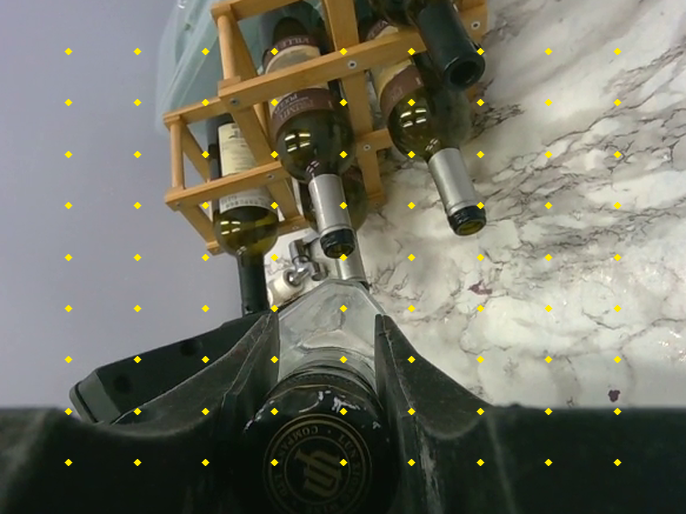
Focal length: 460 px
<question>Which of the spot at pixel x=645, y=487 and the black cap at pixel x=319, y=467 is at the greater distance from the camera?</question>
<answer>The black cap at pixel x=319, y=467 sits farther back.</answer>
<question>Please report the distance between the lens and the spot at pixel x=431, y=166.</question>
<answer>It's about 15.1 in away.</answer>
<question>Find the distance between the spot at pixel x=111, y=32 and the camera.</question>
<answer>About 30.2 in.</answer>
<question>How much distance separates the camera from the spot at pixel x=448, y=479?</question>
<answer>2.0 in, roughly.</answer>
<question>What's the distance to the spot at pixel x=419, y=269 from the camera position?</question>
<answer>20.1 in, roughly.</answer>
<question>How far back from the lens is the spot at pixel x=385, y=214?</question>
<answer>Somewhere near 22.5 in.</answer>
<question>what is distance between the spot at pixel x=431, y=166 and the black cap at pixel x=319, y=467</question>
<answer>Just about 12.9 in.</answer>
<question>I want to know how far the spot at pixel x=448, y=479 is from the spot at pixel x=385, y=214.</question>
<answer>I get 20.8 in.</answer>
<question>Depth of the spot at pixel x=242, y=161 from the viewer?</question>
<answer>Around 20.8 in.</answer>
